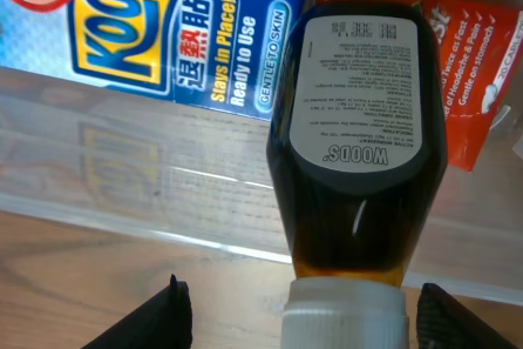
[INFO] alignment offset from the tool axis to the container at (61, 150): 125 millimetres left; 1 millimetre up
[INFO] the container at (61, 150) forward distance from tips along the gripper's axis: 108 millimetres
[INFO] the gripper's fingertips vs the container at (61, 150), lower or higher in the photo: lower
